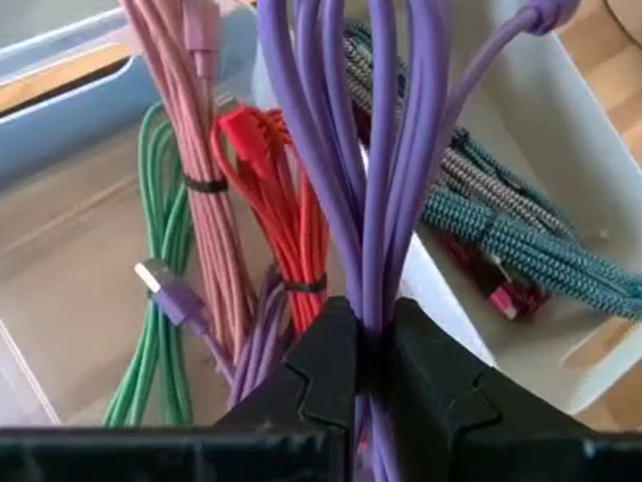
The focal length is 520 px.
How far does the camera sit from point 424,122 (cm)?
8.7 cm
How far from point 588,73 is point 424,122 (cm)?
29.6 cm
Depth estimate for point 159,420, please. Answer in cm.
19.9 cm
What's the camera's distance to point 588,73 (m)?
0.325 m
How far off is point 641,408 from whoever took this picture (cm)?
28.3 cm
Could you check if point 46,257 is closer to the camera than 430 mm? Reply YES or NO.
YES
